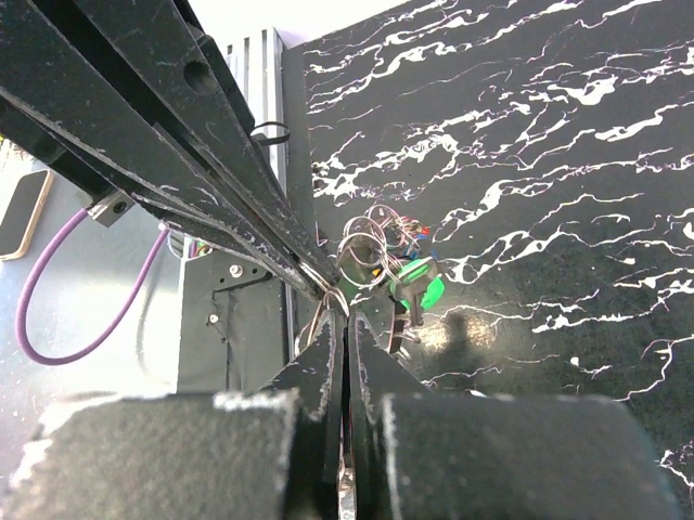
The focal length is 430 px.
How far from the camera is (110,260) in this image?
1.770 ft

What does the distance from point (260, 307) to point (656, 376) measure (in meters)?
0.332

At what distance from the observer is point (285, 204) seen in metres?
0.139

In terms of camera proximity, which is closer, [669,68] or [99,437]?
[99,437]

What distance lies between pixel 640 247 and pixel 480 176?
14.4 centimetres

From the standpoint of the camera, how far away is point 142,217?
1.803ft

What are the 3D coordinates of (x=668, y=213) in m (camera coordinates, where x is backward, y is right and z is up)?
(-0.327, 0.247, 0.040)

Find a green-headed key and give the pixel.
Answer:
(426, 293)

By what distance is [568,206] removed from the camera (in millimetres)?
358

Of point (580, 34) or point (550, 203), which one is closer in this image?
point (550, 203)

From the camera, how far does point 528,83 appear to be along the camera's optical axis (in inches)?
16.61

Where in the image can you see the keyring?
[363, 244]

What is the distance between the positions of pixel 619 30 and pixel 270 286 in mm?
425

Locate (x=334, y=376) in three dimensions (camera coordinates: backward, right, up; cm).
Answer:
(-9.7, -0.4, -2.5)

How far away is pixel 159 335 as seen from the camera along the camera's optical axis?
46.0 centimetres

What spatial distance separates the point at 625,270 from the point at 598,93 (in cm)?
17.8

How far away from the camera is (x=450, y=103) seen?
1.465 ft

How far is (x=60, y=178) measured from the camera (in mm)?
654

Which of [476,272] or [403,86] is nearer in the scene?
[476,272]
